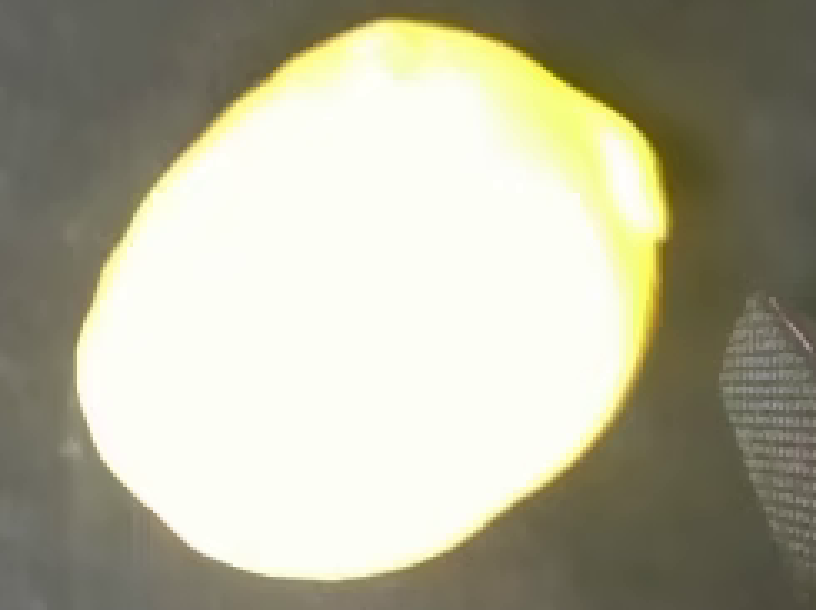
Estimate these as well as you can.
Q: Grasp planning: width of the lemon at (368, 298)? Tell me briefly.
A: The estimated width of the lemon at (368, 298) is 7.5 centimetres.
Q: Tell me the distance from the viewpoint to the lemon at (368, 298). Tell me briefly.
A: From the viewpoint of this photo, the lemon at (368, 298) is 12.7 centimetres away.
